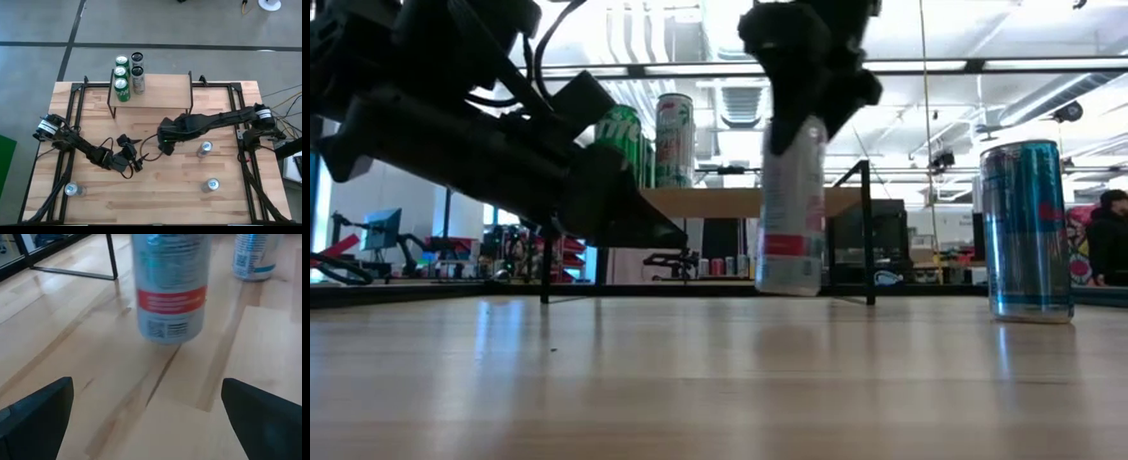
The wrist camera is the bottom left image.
[INFO] the surface at (1, 337) vs the can at (172, 280) nearer: the can at (172, 280)
[INFO] foreground pick, the surface at (3, 438) vs the surface at (216, 333): the surface at (3, 438)
[INFO] distance camera to the surface at (29, 402): 74 millimeters
[INFO] larger camera distance the surface at (221, 237) or the surface at (261, 336): the surface at (221, 237)
